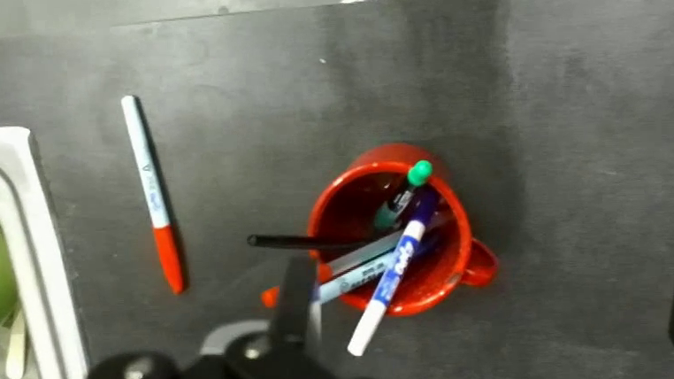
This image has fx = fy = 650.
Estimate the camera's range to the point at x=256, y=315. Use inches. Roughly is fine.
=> 19 inches.
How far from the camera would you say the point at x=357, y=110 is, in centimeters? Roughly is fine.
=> 43 centimeters.
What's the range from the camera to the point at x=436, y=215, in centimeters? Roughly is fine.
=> 41 centimeters.
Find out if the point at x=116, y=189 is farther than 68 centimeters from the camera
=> No.
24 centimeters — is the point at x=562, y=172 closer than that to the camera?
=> No.
